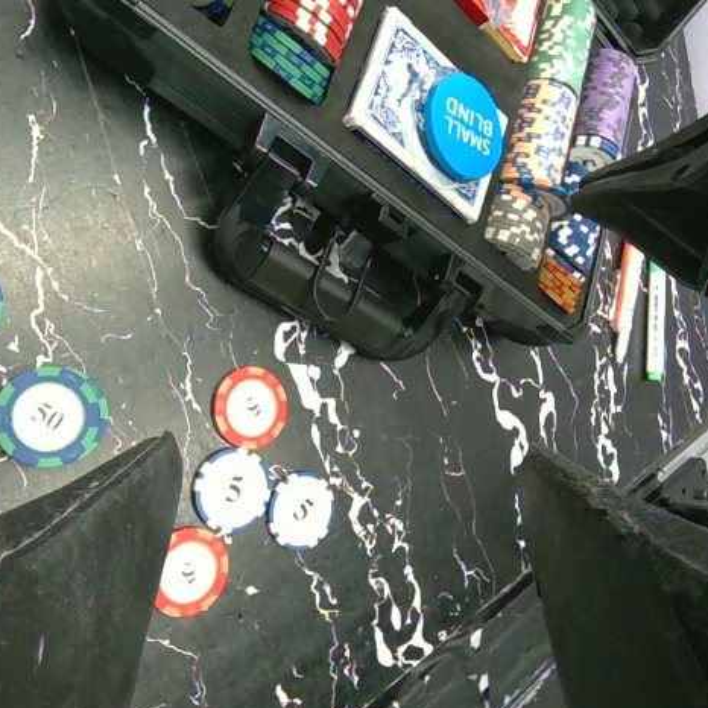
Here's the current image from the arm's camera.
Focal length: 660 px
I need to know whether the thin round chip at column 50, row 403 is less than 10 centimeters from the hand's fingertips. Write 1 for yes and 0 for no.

0

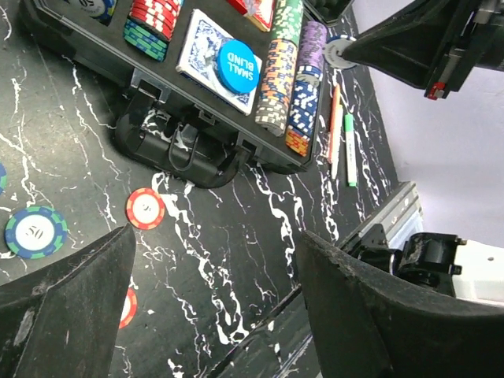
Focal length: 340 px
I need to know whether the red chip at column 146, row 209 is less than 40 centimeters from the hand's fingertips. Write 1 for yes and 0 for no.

1

